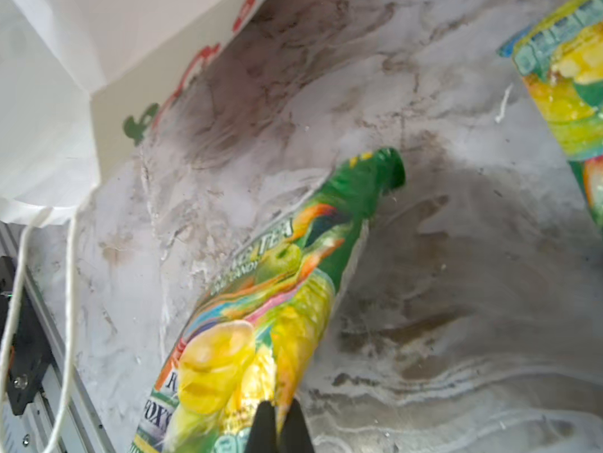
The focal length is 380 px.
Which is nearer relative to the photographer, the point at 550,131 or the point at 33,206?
the point at 550,131

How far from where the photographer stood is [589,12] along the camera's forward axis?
0.470ft

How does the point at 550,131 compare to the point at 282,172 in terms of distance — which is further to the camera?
the point at 282,172

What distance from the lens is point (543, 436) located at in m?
0.152

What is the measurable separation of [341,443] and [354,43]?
211mm

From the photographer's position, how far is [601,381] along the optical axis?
0.478ft

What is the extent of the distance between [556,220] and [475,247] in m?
0.032

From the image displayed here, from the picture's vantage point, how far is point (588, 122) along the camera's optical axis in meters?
0.141

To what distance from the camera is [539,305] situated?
6.27 inches

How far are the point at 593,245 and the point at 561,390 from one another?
53mm

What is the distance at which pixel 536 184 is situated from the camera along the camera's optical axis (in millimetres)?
167

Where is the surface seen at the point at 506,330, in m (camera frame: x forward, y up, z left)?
(0.164, -0.040, -0.084)

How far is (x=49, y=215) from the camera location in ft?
0.623

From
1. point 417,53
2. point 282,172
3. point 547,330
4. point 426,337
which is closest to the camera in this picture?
point 547,330

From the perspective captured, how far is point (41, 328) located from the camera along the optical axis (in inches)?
15.10

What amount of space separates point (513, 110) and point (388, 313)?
107mm

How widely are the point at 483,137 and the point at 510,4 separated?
0.212ft

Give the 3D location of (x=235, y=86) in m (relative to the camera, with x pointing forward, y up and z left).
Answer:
(0.288, 0.103, 0.052)

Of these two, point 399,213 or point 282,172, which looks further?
point 282,172

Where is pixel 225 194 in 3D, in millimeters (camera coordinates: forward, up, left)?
(272, 22, 56)

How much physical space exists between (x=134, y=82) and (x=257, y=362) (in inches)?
3.21

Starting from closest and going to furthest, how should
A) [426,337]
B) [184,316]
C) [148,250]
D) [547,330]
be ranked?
[547,330]
[426,337]
[184,316]
[148,250]

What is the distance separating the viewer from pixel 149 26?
10.4 cm
